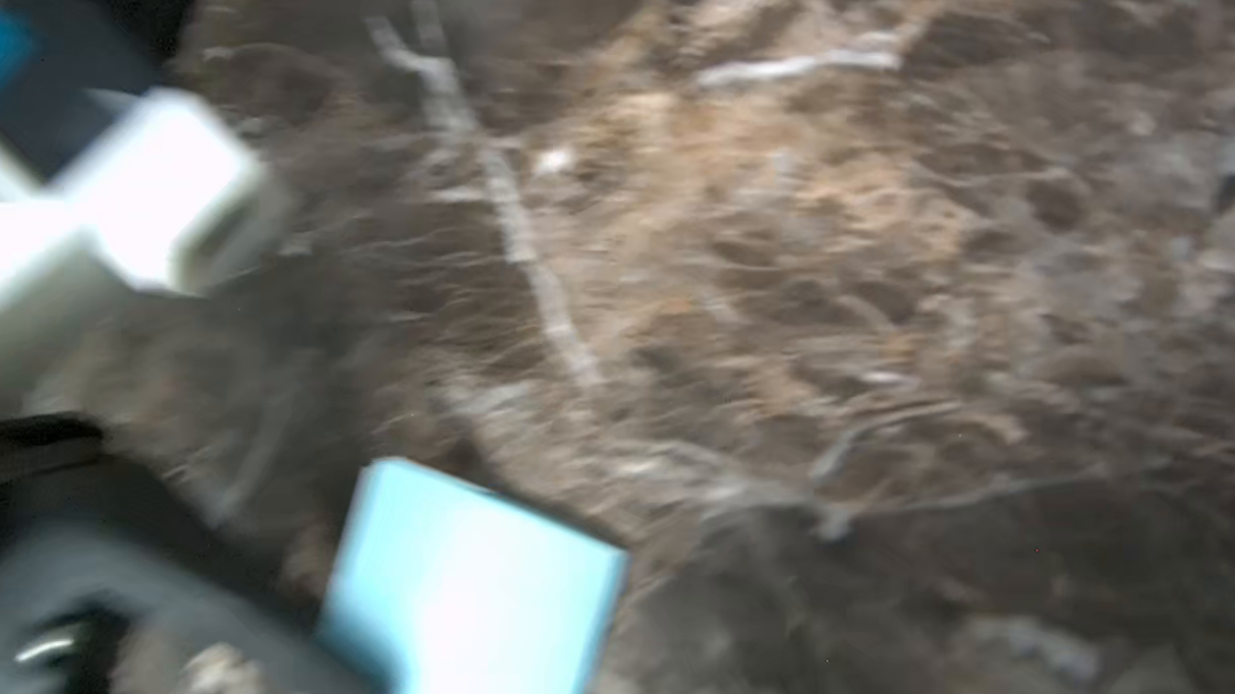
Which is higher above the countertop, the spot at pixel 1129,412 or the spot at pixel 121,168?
the spot at pixel 121,168
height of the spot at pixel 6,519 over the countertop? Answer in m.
0.076 m
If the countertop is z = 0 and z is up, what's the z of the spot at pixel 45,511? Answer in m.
0.073 m
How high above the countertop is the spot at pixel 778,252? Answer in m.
0.000 m
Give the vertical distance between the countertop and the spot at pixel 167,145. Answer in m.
0.080 m
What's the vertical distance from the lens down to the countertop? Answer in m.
0.132 m
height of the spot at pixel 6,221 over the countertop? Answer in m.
0.091 m
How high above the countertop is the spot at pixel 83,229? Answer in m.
0.084 m
